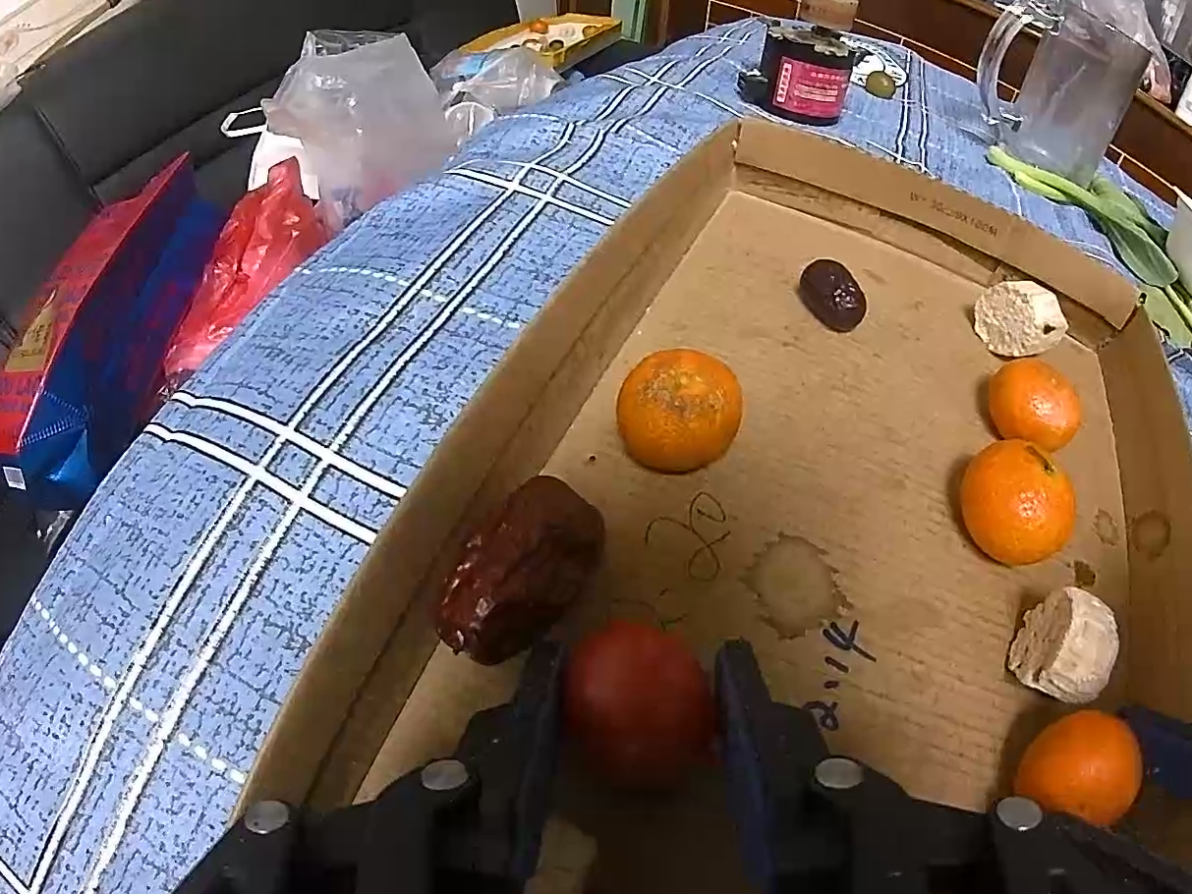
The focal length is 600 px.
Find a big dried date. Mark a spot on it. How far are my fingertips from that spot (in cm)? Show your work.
Where the fingertips would meet: at (642, 657), depth ~ 13.1 cm
Big dried date: at (519, 569), depth ~ 12.1 cm
Forward = object depth - fingertip depth = 12.1 - 13.1 = -1.0 cm
Right of the fingertips ~ -2.5 cm
Down from the fingertips ~ -2.1 cm
Distance = sqrt(forward**2 + right**2 + down**2) = sqrt((-1.0)**2 + (-2.5)**2 + (-2.1)**2) = 3.4 cm
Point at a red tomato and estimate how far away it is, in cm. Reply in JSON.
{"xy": [640, 701], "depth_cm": 10.3}
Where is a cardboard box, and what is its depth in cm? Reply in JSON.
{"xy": [592, 314], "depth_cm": 16.3}
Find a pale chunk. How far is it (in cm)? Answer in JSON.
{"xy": [1064, 645], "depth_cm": 11.7}
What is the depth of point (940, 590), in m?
0.147
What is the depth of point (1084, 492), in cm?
17.3
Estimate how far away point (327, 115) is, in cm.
45.6
